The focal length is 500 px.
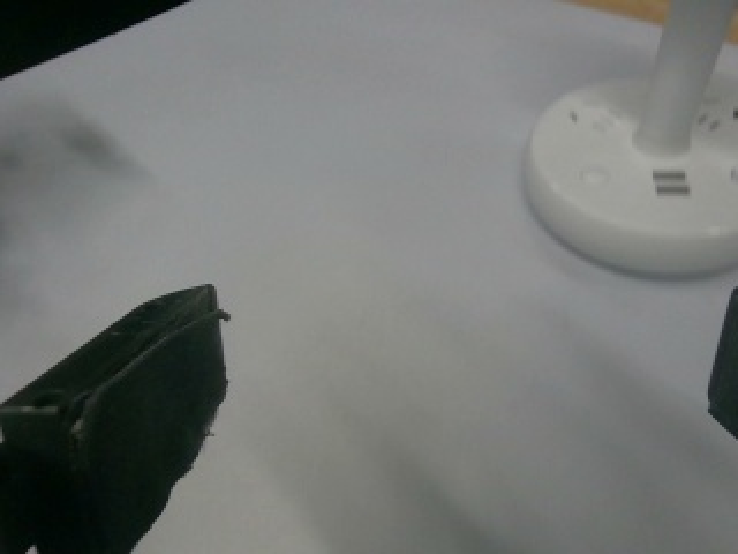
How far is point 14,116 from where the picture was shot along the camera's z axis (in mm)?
392

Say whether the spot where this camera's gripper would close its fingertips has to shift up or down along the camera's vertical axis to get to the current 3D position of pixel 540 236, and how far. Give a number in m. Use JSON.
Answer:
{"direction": "up", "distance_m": 0.026}

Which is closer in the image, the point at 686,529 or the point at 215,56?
the point at 686,529

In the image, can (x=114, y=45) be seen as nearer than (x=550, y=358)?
No

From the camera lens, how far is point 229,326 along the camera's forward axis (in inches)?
9.11

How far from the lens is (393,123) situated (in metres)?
0.311

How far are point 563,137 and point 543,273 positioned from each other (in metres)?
0.067

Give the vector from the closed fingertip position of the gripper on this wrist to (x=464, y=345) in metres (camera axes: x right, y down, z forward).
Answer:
(0.020, 0.021, 0.092)

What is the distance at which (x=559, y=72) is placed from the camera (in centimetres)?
31.7

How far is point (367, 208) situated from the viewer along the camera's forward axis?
0.265 metres

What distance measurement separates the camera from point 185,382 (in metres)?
0.077

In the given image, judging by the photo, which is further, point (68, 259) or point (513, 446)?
point (68, 259)

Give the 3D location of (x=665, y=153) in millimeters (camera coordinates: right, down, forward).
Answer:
(129, -54, 206)

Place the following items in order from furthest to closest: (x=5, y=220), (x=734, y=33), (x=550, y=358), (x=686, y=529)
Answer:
(x=734, y=33) → (x=5, y=220) → (x=550, y=358) → (x=686, y=529)

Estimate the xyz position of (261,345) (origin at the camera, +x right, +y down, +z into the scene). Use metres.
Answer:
(-0.046, 0.029, 0.221)

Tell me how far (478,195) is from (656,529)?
0.167 metres

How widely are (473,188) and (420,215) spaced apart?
0.034 metres

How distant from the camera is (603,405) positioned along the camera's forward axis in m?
0.176

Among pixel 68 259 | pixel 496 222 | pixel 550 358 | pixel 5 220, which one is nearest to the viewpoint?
pixel 550 358

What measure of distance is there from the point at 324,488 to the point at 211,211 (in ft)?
0.559

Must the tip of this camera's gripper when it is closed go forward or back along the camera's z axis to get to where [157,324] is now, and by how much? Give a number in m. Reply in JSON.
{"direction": "back", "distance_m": 0.035}

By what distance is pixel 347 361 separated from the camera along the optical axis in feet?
0.684

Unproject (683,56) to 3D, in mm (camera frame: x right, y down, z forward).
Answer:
(118, -83, 177)

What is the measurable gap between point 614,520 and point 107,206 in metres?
0.300

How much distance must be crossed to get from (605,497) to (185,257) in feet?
0.714

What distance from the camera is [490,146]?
0.919 ft

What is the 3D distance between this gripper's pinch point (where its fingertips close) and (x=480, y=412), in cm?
8.8
